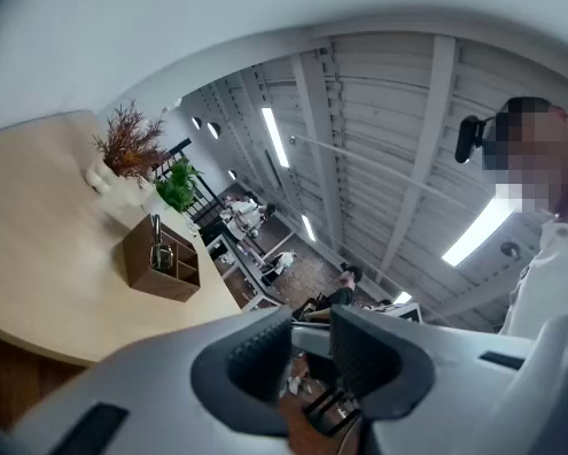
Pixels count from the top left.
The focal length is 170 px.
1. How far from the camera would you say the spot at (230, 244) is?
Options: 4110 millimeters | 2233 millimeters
2233 millimeters
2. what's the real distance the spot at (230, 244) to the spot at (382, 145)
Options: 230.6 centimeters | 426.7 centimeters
230.6 centimeters
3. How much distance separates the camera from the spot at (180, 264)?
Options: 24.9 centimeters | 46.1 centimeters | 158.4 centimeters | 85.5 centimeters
46.1 centimeters
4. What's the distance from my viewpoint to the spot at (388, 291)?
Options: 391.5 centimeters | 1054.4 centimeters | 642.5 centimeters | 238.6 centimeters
391.5 centimeters
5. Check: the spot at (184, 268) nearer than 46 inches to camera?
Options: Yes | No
Yes
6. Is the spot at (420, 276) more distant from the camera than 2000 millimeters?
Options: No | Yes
Yes
